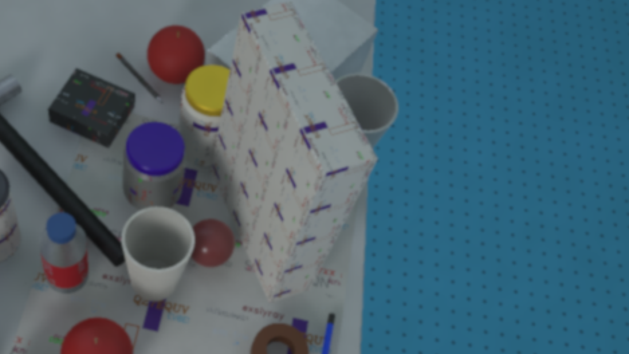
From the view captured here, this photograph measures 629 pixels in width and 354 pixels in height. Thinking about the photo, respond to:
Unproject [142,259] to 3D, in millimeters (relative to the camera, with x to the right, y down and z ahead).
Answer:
(-198, 95, 947)

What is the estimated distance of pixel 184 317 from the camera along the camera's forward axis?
3.064 ft

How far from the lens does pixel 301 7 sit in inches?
42.97

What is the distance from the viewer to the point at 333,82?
30.42 inches

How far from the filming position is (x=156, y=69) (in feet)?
3.467

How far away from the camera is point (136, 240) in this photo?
90.3 centimetres

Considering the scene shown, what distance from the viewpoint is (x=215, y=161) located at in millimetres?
1008

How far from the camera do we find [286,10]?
0.806 metres

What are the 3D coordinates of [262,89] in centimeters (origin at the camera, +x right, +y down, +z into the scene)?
(-5.0, -8.4, 79.9)

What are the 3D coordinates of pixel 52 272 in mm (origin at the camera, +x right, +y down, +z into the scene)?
(-282, 103, 873)

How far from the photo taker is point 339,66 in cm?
106.3

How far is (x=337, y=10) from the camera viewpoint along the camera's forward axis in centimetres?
110.1
